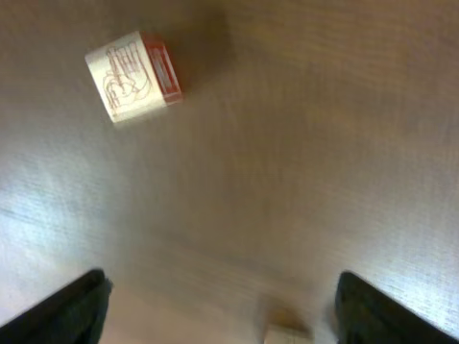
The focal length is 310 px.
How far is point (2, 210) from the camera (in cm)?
22.7
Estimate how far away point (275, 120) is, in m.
0.166
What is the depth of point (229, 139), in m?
0.175
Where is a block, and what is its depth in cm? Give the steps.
Location: (130, 63)
Opposite edges: (97, 89), (170, 61)
Size in pixels = sqrt((170 - 97)^2 + (89 - 61)^2) = 78 px
Actual size: about 3.8 cm
Depth = focal length * actual size / size in pixels = 310 * 3.8 / 78 = 15.1 cm
